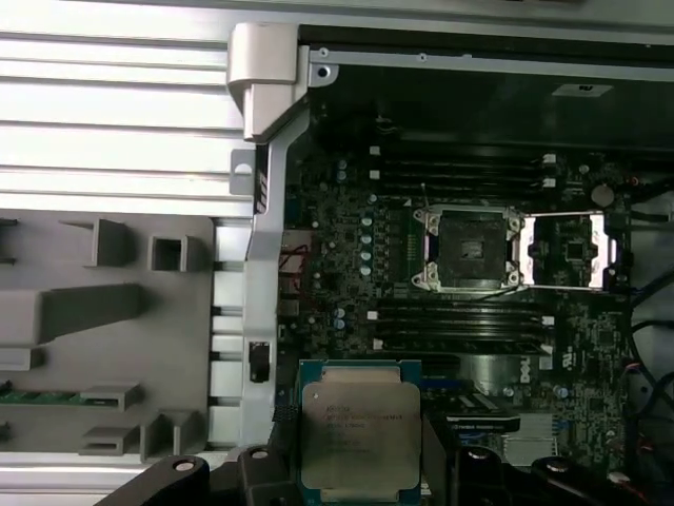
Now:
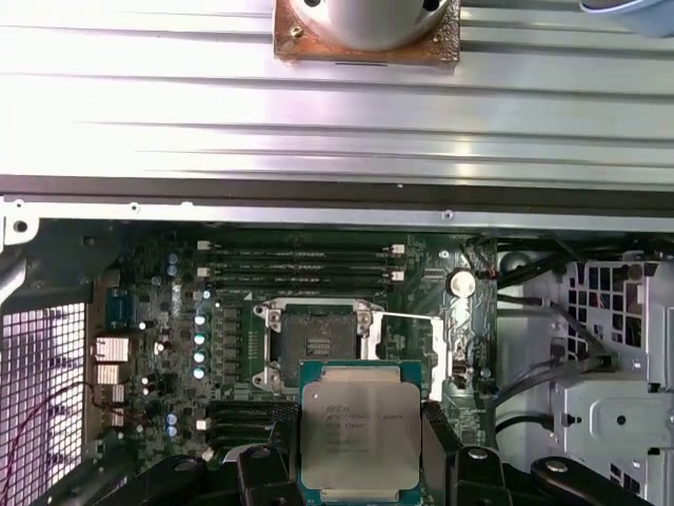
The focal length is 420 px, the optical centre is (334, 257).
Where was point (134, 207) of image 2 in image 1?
[422, 57]
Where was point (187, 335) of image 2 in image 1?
[351, 237]
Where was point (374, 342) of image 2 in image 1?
[526, 243]
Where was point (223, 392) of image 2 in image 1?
[384, 291]
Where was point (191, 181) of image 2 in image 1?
[471, 36]
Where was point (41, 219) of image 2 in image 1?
[340, 66]
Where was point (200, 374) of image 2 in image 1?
[367, 271]
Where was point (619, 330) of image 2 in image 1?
out of view
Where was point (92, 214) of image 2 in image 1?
[385, 62]
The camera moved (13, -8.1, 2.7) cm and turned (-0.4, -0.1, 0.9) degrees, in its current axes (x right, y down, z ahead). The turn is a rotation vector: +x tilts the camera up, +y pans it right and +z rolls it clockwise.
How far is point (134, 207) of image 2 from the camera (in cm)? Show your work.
Same point in image 1: (422, 57)
Lens distortion: small
With the camera's turn undone = (422, 57) rotated by (0.4, 0.1, -0.9) degrees = (420, 52)
Parallax in x = 420 - 134 = 286 px
Pixels from centre = 420 - 334 = 86 px
Depth = (focal length * move right - pixels from centre * move ahead) / parallax = (420 * 13 - 86 * 2.7) / 286 = (5460 - 232.2) / 286 = 5227.8 / 286 = 18.3 cm
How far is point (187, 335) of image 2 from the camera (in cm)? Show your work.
Same point in image 1: (351, 237)
Lens distortion: small
With the camera's turn undone = (351, 237) rotated by (0.4, 0.1, -0.9) degrees = (351, 234)
Parallax in x = 351 - 187 = 164 px
Pixels from centre = 351 - 334 = 17 px
Depth = (focal length * move right - pixels from centre * move ahead) / parallax = (420 * 13 - 17 * 2.7) / 164 = (5460 - 45.9) / 164 = 5414.1 / 164 = 33.0 cm
